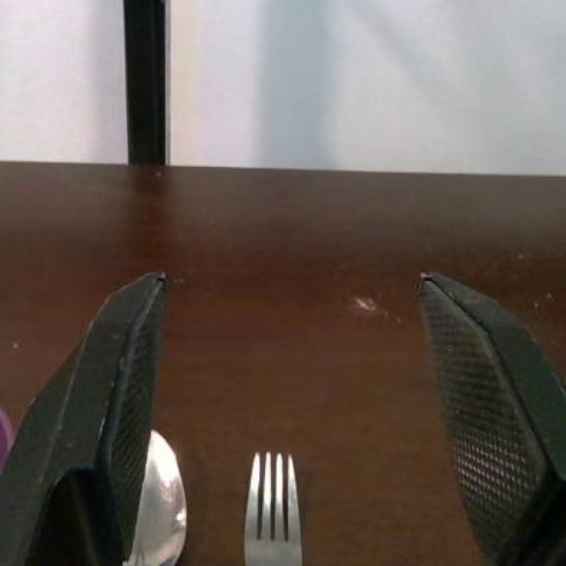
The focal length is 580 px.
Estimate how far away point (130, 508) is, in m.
0.078
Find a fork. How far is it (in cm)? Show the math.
Pixel: (273, 511)
Opposite edges: (247, 508), (300, 508)
Size in the image = 300 - 247 = 53 px
Real size ≈ 2.3 cm
Depth = focal length * real size / size in the image = 580 * 2.3 / 53 = 25.2 cm
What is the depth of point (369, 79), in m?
0.856
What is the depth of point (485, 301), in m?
0.094
